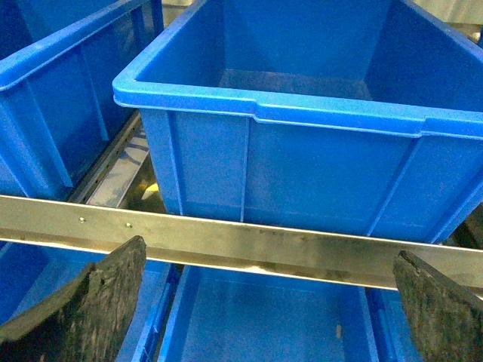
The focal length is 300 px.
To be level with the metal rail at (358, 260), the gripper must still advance 148 millimetres.
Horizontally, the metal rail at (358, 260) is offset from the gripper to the right.
